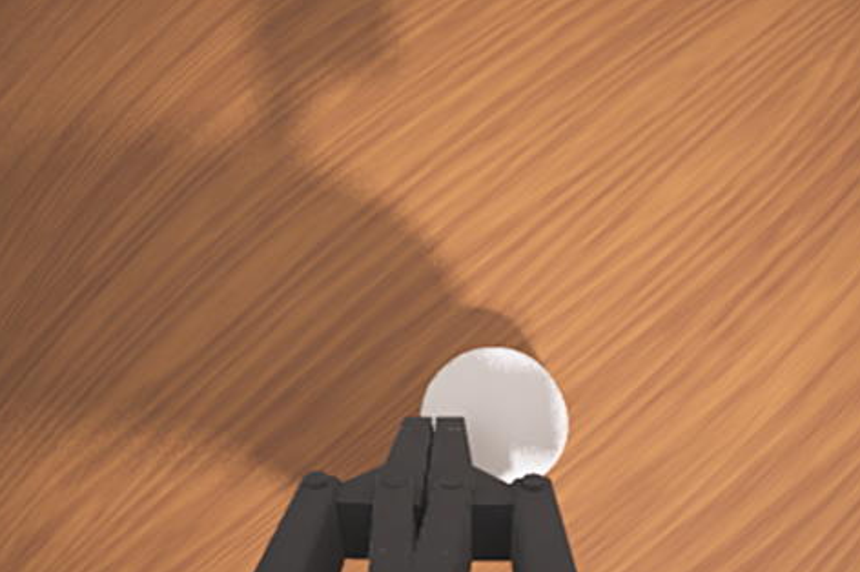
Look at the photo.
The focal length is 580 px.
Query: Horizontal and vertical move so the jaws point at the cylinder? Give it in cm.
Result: right 1.6, up 0.5
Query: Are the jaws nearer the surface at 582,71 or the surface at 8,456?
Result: surface at 582,71
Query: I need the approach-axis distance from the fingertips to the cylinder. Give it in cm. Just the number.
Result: 0.7
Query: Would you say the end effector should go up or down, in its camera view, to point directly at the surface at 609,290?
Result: up
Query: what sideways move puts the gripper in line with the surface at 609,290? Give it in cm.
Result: right 4.9
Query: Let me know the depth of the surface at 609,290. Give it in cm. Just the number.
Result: 16.6
